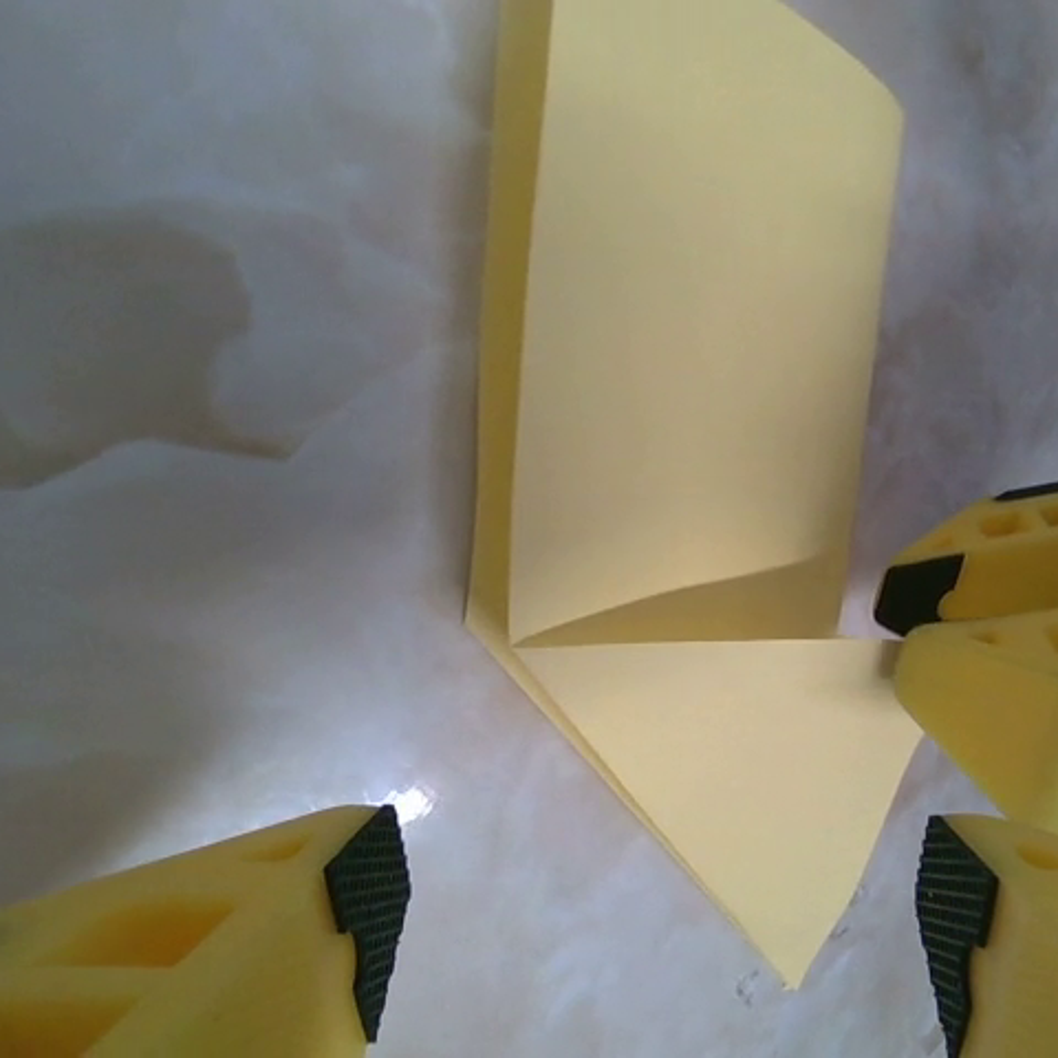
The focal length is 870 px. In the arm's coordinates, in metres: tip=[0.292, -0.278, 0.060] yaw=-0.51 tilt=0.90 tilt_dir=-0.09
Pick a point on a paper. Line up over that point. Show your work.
Paper: at (693, 375)
Where the gripper would land: (421, 747)
Offset right in the image ≈ 0.053 m
Offset up in the image ≈ 0.054 m
Image right, in the arm's axes = (cos(yaw), sin(yaw)) = (cos(-0.51), sin(-0.51)) = (0.873, -0.488)
Image up, in the arm's axes = (-sin(yaw), cos(yaw)) = (0.488, 0.873)
Move = offset right · image right + offset up · image up = 0.053 · (0.873, -0.488) + 0.054 · (0.488, 0.873) = (0.073, 0.021) m
Target = tip + move = (0.292, -0.278) + (0.073, 0.021) = (0.365, -0.257) m
Distance to move = √(0.073² + 0.021²) = 0.076 m
Lined up before the move (within 0.02 m)? 0.076 ≥ 0.02, so no
